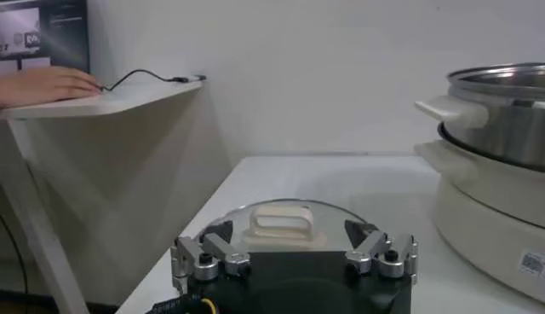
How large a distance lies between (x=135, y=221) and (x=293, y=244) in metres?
0.762

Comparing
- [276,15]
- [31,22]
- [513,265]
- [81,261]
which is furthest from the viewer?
[81,261]

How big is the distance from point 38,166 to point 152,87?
0.643 metres

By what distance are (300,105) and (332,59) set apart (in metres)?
0.132

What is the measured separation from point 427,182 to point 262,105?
421 millimetres

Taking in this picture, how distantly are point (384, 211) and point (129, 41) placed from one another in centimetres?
74.4

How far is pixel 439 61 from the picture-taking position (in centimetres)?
61.1

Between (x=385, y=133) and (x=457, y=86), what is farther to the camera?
(x=385, y=133)

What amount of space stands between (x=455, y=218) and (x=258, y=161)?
47.7 centimetres

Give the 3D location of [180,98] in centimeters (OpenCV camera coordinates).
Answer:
(-25.7, -16.6, 76.0)

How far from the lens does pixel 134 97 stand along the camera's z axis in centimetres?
48.4

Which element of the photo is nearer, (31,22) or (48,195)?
(31,22)

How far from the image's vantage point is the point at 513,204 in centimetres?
27.9

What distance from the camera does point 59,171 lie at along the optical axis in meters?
0.930

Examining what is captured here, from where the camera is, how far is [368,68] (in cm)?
64.6

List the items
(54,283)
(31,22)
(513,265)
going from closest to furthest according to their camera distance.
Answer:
(513,265) < (31,22) < (54,283)

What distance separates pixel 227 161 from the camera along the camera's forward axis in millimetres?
800

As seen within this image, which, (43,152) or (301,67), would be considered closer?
(301,67)

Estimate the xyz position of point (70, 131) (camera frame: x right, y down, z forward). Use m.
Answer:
(-0.640, -0.087, 0.865)

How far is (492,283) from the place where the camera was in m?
0.318

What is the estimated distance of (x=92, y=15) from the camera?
2.399 ft

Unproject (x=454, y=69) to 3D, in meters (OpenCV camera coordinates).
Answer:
(0.395, -0.198, 0.611)

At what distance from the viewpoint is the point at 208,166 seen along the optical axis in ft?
2.683
